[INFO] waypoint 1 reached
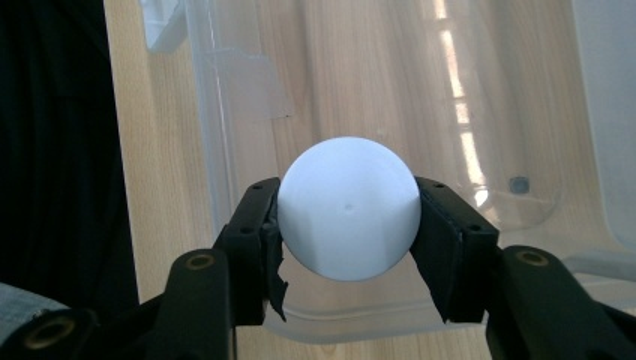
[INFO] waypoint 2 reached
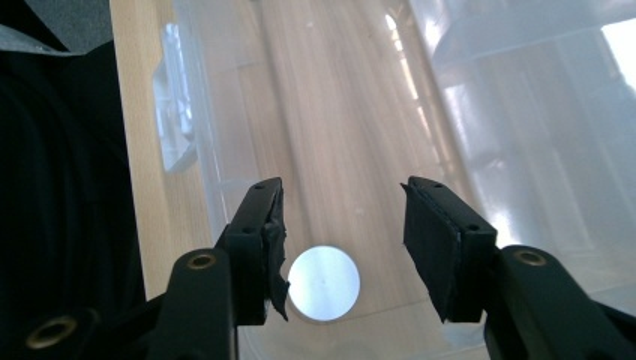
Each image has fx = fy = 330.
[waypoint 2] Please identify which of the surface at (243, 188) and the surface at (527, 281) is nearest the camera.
the surface at (527, 281)
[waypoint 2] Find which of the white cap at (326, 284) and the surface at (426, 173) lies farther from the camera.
the surface at (426, 173)
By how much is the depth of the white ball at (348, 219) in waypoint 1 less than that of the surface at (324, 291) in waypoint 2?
4 inches
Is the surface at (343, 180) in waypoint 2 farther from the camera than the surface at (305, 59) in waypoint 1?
yes
